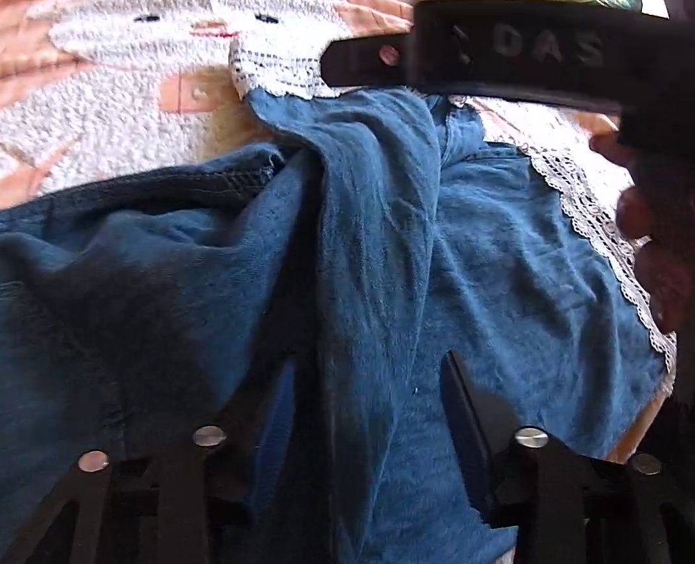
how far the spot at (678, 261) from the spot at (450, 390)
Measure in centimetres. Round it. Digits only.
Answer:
8
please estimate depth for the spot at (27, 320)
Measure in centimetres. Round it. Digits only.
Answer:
9
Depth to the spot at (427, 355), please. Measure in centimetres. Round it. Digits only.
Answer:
15
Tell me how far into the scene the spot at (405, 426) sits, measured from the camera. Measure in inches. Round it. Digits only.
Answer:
5
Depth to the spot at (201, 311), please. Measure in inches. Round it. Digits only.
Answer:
4
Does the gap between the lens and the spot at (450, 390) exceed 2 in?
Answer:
yes
